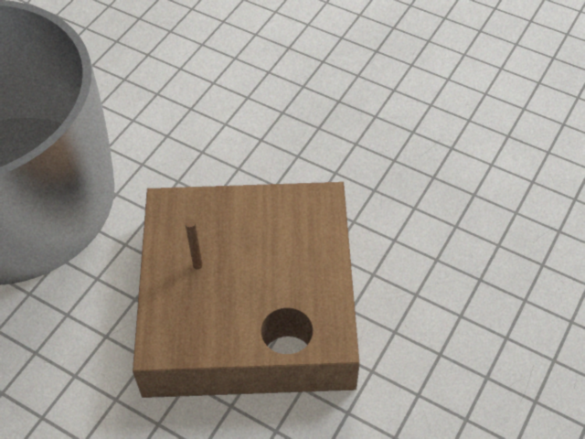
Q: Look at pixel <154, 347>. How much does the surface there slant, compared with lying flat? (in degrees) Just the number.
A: 0
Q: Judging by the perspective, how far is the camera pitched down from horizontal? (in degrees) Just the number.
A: 55
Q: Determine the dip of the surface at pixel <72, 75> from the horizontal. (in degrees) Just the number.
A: 88
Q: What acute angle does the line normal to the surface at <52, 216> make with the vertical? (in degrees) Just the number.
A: 87
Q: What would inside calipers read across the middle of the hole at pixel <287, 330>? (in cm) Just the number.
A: 2.2
